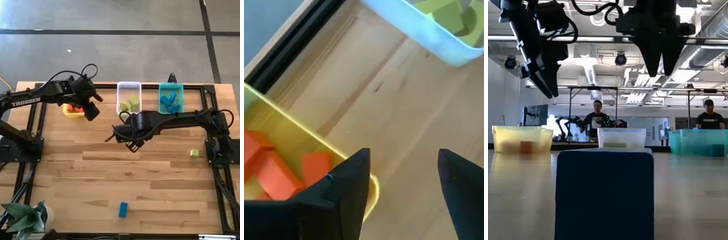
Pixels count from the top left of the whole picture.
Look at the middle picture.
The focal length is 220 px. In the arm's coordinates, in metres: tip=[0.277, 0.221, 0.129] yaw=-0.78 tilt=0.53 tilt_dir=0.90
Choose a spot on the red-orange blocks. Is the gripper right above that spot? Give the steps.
Red-orange blocks: pixel (260, 169)
Spot straight below the gripper: (405, 160)
Offset right in the image ≈ -0.159 m
Offset up in the image ≈ -0.010 m
Image right, in the arm's axes = (cos(yaw), sin(yaw)) = (cos(-0.78), sin(-0.78)) = (0.711, -0.703)
Image up, in the arm's axes = (-sin(yaw), cos(yaw)) = (0.703, 0.711)
Move = offset right × image right + offset up × image up = -0.159 × (0.711, -0.703) + (-0.010) × (0.703, 0.711) = (-0.120, 0.105) m
Target = tip + move = (0.277, 0.221) + (-0.120, 0.105) = (0.157, 0.326) m
Distance to move = √((-0.120)² + 0.105²) = 0.159 m
Lined up (within 0.02 m)? 0.159 ≥ 0.02, so no
